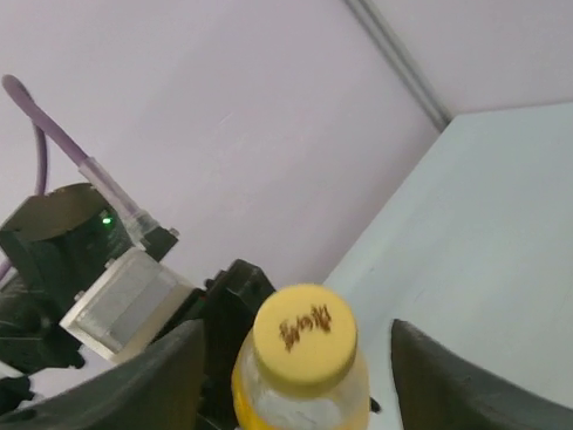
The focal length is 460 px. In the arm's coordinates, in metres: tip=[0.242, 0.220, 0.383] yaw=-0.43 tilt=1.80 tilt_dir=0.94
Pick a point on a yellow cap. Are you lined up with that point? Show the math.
Yellow cap: at (305, 334)
Going straight down, the gripper lands at: (296, 329)
Gap right in the image ≈ 0.008 m
Gap up in the image ≈ -0.012 m
Image right, in the arm's axes = (cos(yaw), sin(yaw)) = (cos(-0.43), sin(-0.43)) = (0.909, -0.417)
Image up, in the arm's axes = (-sin(yaw), cos(yaw)) = (0.417, 0.909)
Move = gap right × image right + gap up × image up = 0.008 × (0.909, -0.417) + (-0.012) × (0.417, 0.909) = (0.002, -0.014) m
Target = tip + move = (0.242, 0.220) + (0.002, -0.014) = (0.244, 0.206) m
Distance to move = √(0.002² + (-0.014)²) = 0.014 m
Lined up (within 0.02 m)? 0.014 < 0.02, so yes
